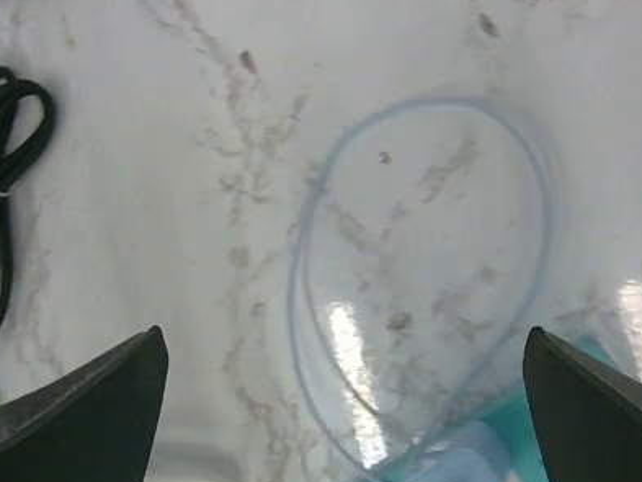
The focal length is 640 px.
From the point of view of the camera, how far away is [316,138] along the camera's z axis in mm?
338

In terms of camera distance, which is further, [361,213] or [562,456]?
[361,213]

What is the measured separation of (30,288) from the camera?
1.342 ft

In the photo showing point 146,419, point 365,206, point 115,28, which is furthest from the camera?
point 115,28

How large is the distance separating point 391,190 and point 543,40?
0.331 ft

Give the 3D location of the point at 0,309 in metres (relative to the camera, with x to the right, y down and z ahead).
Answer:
(-0.198, 0.043, 0.401)

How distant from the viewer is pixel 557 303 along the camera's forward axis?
0.296 meters

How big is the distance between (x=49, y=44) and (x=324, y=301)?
235mm

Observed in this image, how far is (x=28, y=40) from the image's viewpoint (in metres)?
0.407

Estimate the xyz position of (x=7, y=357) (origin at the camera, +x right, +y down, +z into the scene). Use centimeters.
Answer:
(-20.2, 7.5, 41.7)

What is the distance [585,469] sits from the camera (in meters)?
0.108

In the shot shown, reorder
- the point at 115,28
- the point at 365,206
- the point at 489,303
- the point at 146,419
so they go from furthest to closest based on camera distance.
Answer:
the point at 115,28 → the point at 365,206 → the point at 489,303 → the point at 146,419

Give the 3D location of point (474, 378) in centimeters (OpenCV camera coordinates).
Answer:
(7.6, 6.8, 31.0)

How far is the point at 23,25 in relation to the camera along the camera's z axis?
408 mm

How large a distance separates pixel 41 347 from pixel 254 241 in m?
0.164

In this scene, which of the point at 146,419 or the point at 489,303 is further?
the point at 489,303

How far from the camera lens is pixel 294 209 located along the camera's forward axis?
343 millimetres

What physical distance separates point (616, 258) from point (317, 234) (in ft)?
0.483

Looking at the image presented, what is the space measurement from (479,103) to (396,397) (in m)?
0.153

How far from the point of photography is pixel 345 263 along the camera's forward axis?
33.3 cm

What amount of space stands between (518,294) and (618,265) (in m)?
0.047

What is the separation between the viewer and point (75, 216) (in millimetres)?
395

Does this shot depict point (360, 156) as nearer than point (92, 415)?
No
